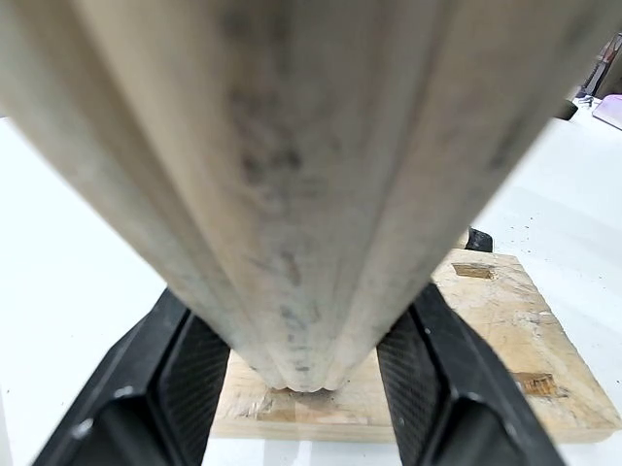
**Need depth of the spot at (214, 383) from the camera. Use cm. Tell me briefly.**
The distance between the lens and the spot at (214, 383) is 7.0 cm.

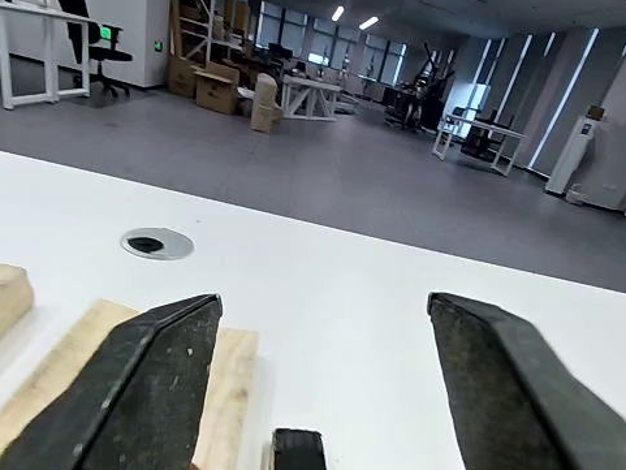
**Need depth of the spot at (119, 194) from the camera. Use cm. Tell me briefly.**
The distance between the lens and the spot at (119, 194) is 40.5 cm.

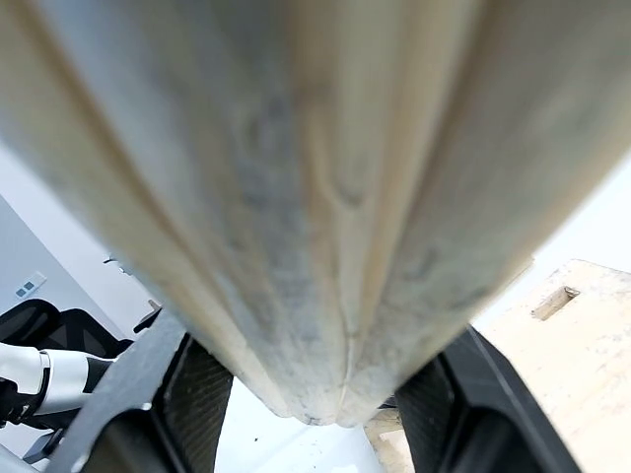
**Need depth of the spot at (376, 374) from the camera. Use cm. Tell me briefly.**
The distance between the lens and the spot at (376, 374) is 6.9 cm.

